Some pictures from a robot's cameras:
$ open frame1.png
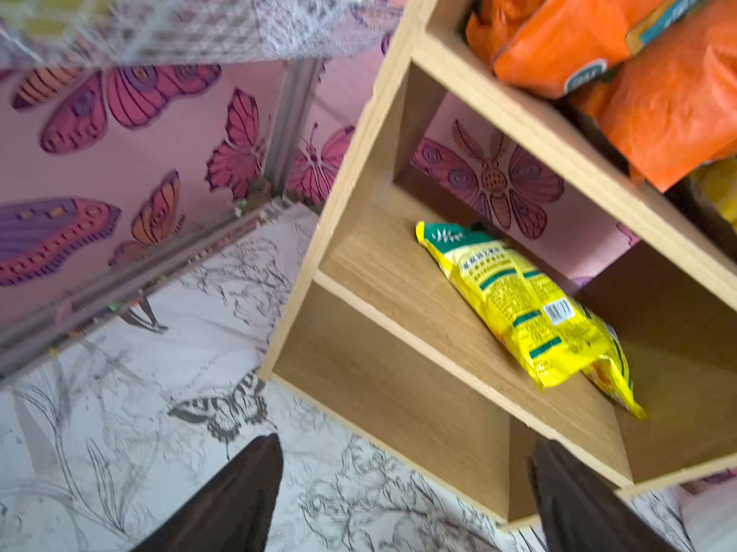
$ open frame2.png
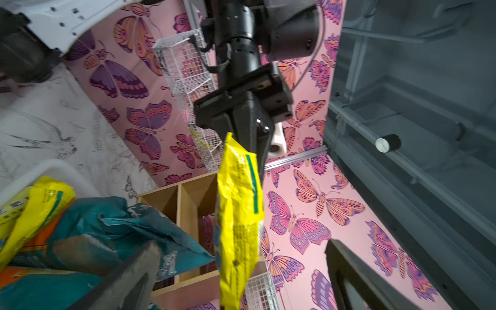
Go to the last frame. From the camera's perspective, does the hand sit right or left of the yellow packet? Right
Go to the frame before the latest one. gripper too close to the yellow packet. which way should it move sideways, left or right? Left
